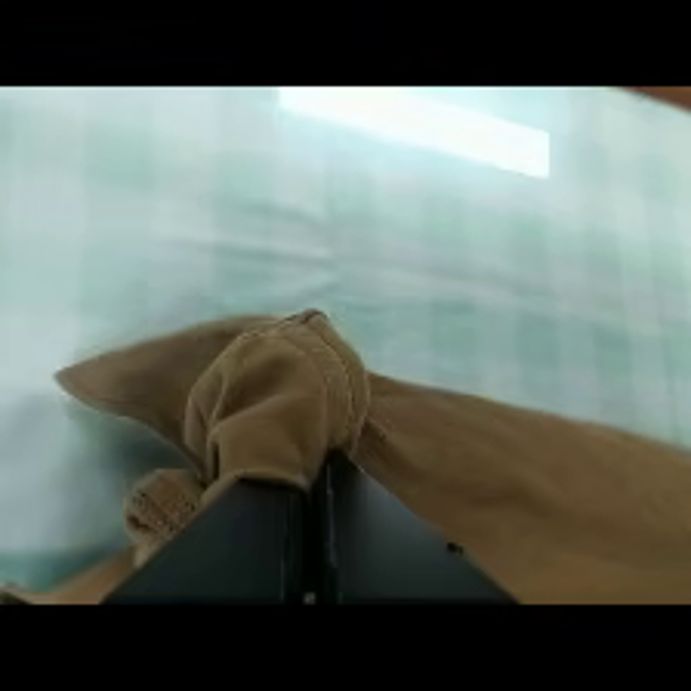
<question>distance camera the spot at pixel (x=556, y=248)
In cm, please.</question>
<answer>Approximately 57.6cm.</answer>
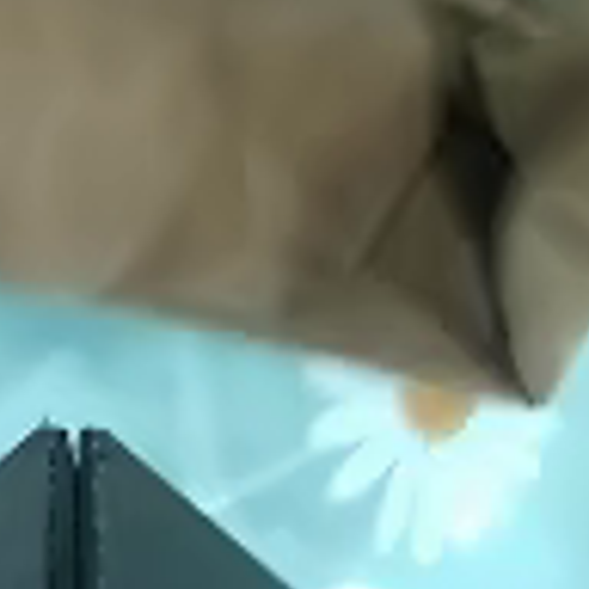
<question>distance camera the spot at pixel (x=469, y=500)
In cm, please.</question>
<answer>Approximately 51.9cm.</answer>
